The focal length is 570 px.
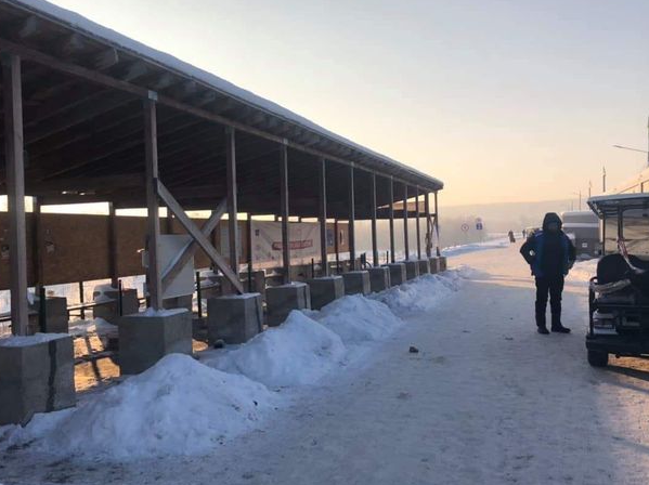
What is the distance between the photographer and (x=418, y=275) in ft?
75.1

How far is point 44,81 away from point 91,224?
7096 millimetres

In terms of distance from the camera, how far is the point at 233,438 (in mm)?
5456

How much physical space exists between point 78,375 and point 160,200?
290 cm

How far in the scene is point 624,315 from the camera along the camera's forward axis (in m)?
7.83

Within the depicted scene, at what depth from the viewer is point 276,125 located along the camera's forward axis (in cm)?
1119

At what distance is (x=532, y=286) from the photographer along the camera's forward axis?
830 inches

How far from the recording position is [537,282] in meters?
11.1

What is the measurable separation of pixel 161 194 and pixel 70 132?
2.22 meters

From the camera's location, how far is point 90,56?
6.71 m

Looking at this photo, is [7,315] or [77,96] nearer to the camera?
[77,96]

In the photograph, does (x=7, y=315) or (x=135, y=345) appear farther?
(x=7, y=315)

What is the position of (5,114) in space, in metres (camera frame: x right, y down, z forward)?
(-3.40, -1.37, 6.01)

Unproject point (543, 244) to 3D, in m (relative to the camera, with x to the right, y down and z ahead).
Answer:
(4.22, 0.03, 11.24)

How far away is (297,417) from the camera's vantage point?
20.1ft

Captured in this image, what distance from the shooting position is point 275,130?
11.6m

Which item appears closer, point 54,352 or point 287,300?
point 54,352

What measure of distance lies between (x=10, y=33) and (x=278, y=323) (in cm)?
782

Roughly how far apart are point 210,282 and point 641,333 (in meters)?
11.9

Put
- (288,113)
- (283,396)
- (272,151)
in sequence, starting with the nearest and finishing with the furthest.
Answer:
(283,396) < (288,113) < (272,151)

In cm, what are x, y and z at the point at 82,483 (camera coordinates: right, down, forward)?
(-189, 189, 442)

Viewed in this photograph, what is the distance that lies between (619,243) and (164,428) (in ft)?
26.1

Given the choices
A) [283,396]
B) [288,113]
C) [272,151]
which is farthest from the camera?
[272,151]
